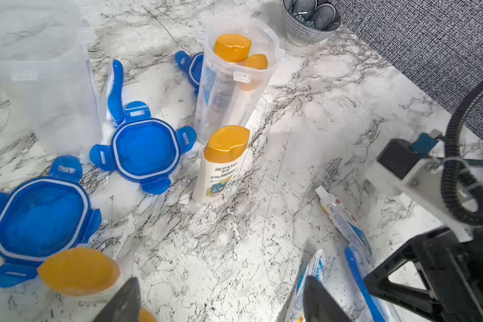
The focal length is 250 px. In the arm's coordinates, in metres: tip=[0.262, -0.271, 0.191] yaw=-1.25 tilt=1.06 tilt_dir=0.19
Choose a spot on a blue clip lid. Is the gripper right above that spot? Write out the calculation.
Blue clip lid: pixel (145, 152)
Where the gripper would land: (174, 307)
Offset right in the image ≈ -0.050 m
Offset up in the image ≈ 0.155 m
Image right, in the arm's axes = (cos(yaw), sin(yaw)) = (cos(-1.25), sin(-1.25)) = (0.315, -0.949)
Image up, in the arm's axes = (-sin(yaw), cos(yaw)) = (0.949, 0.315)
Move = offset right × image right + offset up × image up = -0.050 × (0.315, -0.949) + 0.155 × (0.949, 0.315) = (0.131, 0.096) m
Goal = tip + move = (0.262, -0.271) + (0.131, 0.096) = (0.393, -0.175) m
Length of the move = √(0.131² + 0.096²) = 0.162 m
Lined up (within 0.02 m)? 0.162 ≥ 0.02, so no
